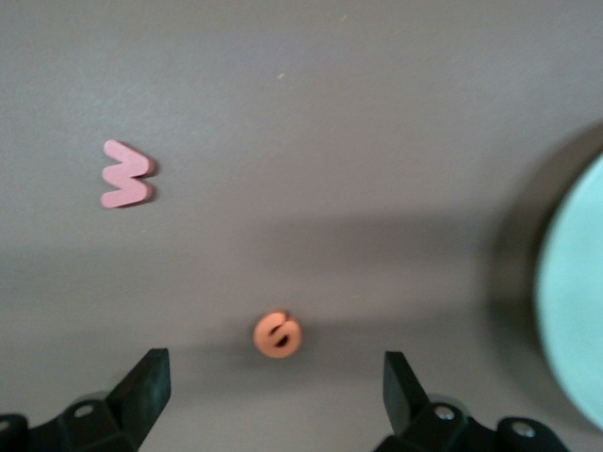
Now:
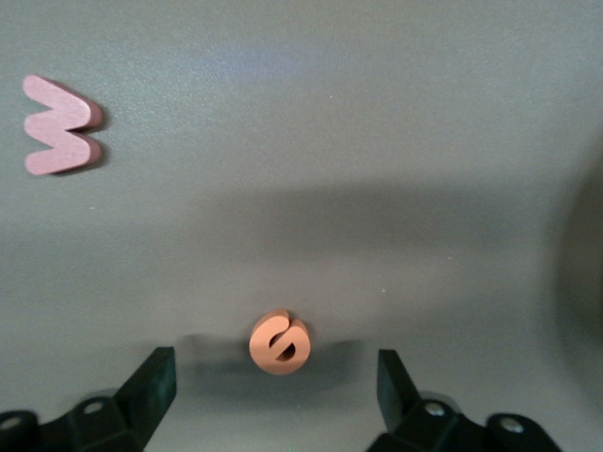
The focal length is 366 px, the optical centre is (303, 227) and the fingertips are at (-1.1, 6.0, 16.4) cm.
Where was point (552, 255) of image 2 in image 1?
[484, 270]
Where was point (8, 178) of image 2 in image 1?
[86, 209]
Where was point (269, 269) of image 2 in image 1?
[272, 278]
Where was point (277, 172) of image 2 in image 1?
[279, 208]
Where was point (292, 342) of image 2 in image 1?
[287, 333]
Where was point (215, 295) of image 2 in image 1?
[229, 297]
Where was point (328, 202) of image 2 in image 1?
[317, 230]
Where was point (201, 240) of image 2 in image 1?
[220, 256]
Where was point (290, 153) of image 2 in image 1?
[289, 194]
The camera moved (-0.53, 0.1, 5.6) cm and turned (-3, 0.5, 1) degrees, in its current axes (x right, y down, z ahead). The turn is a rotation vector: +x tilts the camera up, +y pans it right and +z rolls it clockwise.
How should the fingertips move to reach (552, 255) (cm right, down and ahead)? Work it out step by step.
Match in image 1: (484, 270)
Lens distortion: small
Without the rotation = (484, 270) rotated by (3, -0.5, -1) degrees = (480, 247)
Shift in x = 480 − 552 = -72 px
Pixels from centre = 480 − 303 = 177 px
Depth = (focal length × move right − pixels from centre × move ahead) / shift = (366 × (-0.53) − 177 × 5.6) / (-72) = (-193.98 − 991.2) / (-72) = -1185.18 / (-72) = 16.5 cm
Right of the camera ≈ 11.4 cm
Down from the camera ≈ 1.3 cm
Offset = (right, down, depth) − fingertips = (11.4, 1.3, 16.5) − (-1.1, 6.0, 16.4) = (12.5, -4.7, 0.1) cm
Between the fingers? no
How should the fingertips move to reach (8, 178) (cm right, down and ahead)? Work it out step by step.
Match in image 1: (86, 209)
Lens distortion: small
Without the rotation = (86, 209) rotated by (3, -0.5, -1) degrees = (80, 193)
Shift in x = 80 − 8 = 72 px
Pixels from centre = 80 − 303 = -223 px
Depth = (focal length × move right − pixels from centre × move ahead) / shift = (366 × (-0.53) − (-223) × 5.6) / 72 = (-193.98 − (-1248.8)) / 72 = 1054.82 / 72 = 14.7 cm
Right of the camera ≈ -12.0 cm
Down from the camera ≈ -2.0 cm
Offset = (right, down, depth) − fingertips = (-12.0, -2.0, 14.7) − (-1.1, 6.0, 16.4) = (-10.9, -8.0, -1.7) cm
Between the fingers? no
